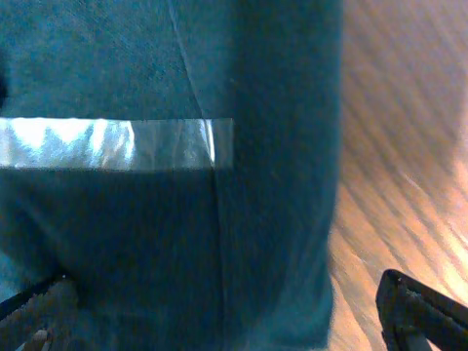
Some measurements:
**Question:** If the centre marker had to be moved to sit on the reflective strip, should the marker go left or right?
**Answer:** left

**Question:** If a vertical line through the gripper splits the frame and I delete the piece lacking the reflective strip, is it the left or right piece that gets deleted?
**Answer:** right

